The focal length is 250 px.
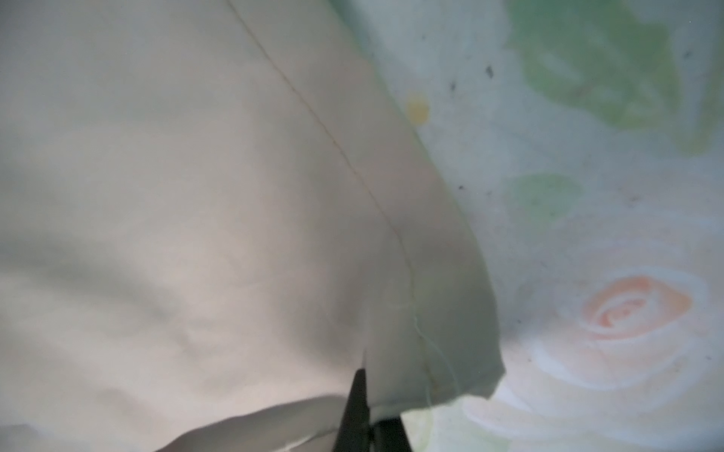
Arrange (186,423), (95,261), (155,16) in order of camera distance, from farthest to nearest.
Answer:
(186,423)
(95,261)
(155,16)

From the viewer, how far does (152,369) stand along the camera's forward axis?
10.9 centimetres

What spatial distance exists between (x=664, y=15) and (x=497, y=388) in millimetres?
118

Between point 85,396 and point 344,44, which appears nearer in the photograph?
point 344,44

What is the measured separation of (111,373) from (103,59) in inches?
4.60

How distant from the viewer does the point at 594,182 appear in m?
0.08

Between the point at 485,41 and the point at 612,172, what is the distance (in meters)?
0.05

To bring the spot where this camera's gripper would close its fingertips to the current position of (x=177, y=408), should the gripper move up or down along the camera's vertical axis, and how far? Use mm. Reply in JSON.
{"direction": "down", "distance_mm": 24}

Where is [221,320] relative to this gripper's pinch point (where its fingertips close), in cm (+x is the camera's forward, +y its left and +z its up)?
(0.5, 5.6, 1.8)

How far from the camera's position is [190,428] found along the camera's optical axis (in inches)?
4.66

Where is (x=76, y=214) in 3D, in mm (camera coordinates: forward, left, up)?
(92, 105, 6)

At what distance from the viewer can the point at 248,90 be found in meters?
0.08

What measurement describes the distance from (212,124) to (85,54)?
41 millimetres

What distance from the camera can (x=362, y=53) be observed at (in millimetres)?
75

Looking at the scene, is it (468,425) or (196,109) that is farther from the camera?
(468,425)

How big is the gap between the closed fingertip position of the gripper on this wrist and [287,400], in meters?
0.04

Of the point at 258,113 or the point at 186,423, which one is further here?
the point at 186,423

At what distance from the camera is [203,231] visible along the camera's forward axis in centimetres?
9.0

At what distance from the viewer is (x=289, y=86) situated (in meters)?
0.08

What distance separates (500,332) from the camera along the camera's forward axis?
0.10 m

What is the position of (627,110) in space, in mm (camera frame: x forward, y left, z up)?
(71, -73, 32)

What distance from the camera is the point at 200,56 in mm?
75

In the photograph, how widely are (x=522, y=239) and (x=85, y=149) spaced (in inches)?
5.89

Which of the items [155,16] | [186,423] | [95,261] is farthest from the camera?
[186,423]

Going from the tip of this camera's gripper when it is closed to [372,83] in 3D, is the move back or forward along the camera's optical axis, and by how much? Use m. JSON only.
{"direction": "back", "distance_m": 0.017}

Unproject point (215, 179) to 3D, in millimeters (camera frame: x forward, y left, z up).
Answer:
(85, 50, 16)

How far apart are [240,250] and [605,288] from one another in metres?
0.13
